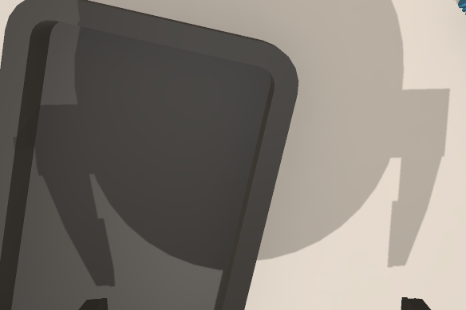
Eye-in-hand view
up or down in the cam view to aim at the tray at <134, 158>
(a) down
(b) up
(b)
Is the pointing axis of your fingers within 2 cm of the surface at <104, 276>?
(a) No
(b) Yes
(a)
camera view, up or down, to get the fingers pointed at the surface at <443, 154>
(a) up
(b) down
(a)
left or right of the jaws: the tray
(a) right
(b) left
(b)
